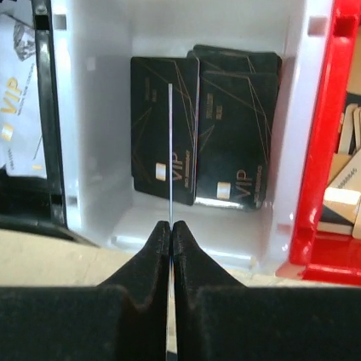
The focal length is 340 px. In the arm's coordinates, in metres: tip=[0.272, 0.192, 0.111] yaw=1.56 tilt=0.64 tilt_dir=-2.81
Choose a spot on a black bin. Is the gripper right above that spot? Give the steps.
Black bin: at (49, 112)
Spot straight below the gripper: (202, 182)
Error right in the image ≈ -0.069 m
Error up in the image ≈ 0.048 m
Image right, in the arm's axes = (cos(yaw), sin(yaw)) = (cos(1.56), sin(1.56)) = (0.011, 1.000)
Image up, in the arm's axes = (-sin(yaw), cos(yaw)) = (-1.000, 0.011)
Move = error right × image right + error up × image up = -0.069 × (0.011, 1.000) + 0.048 × (-1.000, 0.011) = (-0.049, -0.068) m
New position = tip + move = (0.272, 0.192) + (-0.049, -0.068) = (0.223, 0.124) m
Length of the move = √((-0.049)² + (-0.068)²) = 0.084 m
Lined up (within 0.02 m)? 0.084 ≥ 0.02, so no
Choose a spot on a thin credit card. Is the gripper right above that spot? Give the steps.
Thin credit card: at (170, 154)
Spot straight below the gripper: (202, 182)
Error right in the image ≈ -0.020 m
Error up in the image ≈ 0.020 m
Image right, in the arm's axes = (cos(yaw), sin(yaw)) = (cos(1.56), sin(1.56)) = (0.011, 1.000)
Image up, in the arm's axes = (-sin(yaw), cos(yaw)) = (-1.000, 0.011)
Move = error right × image right + error up × image up = -0.020 × (0.011, 1.000) + 0.020 × (-1.000, 0.011) = (-0.020, -0.020) m
New position = tip + move = (0.272, 0.192) + (-0.020, -0.020) = (0.252, 0.172) m
Length of the move = √((-0.020)² + (-0.020)²) = 0.028 m
Lined up (within 0.02 m)? 0.028 ≥ 0.02, so no
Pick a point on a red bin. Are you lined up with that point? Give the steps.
Red bin: at (328, 152)
Spot straight below the gripper: (202, 182)
Error right in the image ≈ 0.065 m
Error up in the image ≈ 0.033 m
Image right, in the arm's axes = (cos(yaw), sin(yaw)) = (cos(1.56), sin(1.56)) = (0.011, 1.000)
Image up, in the arm's axes = (-sin(yaw), cos(yaw)) = (-1.000, 0.011)
Move = error right × image right + error up × image up = 0.065 × (0.011, 1.000) + 0.033 × (-1.000, 0.011) = (-0.032, 0.065) m
New position = tip + move = (0.272, 0.192) + (-0.032, 0.065) = (0.240, 0.257) m
Length of the move = √((-0.032)² + 0.065²) = 0.072 m
Lined up (within 0.02 m)? 0.072 ≥ 0.02, so no
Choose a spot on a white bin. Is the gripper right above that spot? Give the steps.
White bin: at (101, 112)
Spot straight below the gripper: (202, 182)
Error right in the image ≈ -0.053 m
Error up in the image ≈ 0.047 m
Image right, in the arm's axes = (cos(yaw), sin(yaw)) = (cos(1.56), sin(1.56)) = (0.011, 1.000)
Image up, in the arm's axes = (-sin(yaw), cos(yaw)) = (-1.000, 0.011)
Move = error right × image right + error up × image up = -0.053 × (0.011, 1.000) + 0.047 × (-1.000, 0.011) = (-0.048, -0.052) m
New position = tip + move = (0.272, 0.192) + (-0.048, -0.052) = (0.224, 0.140) m
Length of the move = √((-0.048)² + (-0.052)²) = 0.071 m
Lined up (within 0.02 m)? 0.071 ≥ 0.02, so no
